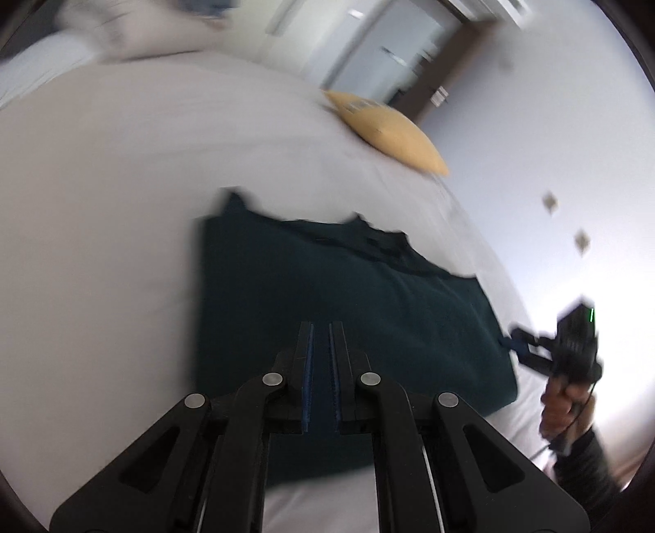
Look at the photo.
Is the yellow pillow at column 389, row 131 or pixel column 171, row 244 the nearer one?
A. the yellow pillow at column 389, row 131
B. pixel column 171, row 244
B
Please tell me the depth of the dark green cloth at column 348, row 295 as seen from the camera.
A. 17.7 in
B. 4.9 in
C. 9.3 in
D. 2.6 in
C
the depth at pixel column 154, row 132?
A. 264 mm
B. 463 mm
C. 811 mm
A
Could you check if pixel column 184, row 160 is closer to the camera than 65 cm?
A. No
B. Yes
B
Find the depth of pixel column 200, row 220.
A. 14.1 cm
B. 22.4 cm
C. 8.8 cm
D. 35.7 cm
B
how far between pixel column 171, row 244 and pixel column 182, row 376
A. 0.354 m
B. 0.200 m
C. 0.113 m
C
